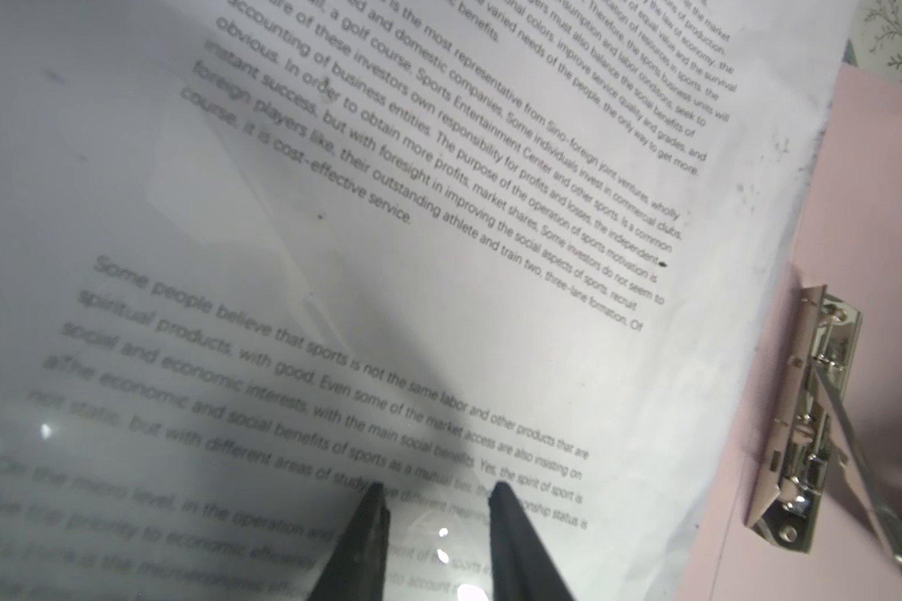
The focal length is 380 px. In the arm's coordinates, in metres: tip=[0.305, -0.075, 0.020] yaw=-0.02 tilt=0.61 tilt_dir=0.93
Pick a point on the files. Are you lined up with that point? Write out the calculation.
Files: at (423, 184)
Spot straight below the gripper: (419, 490)
Offset right in the picture ≈ 0.000 m
Offset up in the picture ≈ 0.077 m
Picture right, in the arm's axes = (cos(yaw), sin(yaw)) = (cos(-0.02), sin(-0.02)) = (1.000, -0.020)
Picture up, in the arm's axes = (-sin(yaw), cos(yaw)) = (0.020, 1.000)
Move = offset right × picture right + offset up × picture up = 0.000 × (1.000, -0.020) + 0.077 × (0.020, 1.000) = (0.002, 0.077) m
Target = tip + move = (0.305, -0.075) + (0.002, 0.077) = (0.307, 0.002) m
Distance to move = √(0.002² + 0.077²) = 0.077 m
Lined up (within 0.02 m)? 0.077 ≥ 0.02, so no
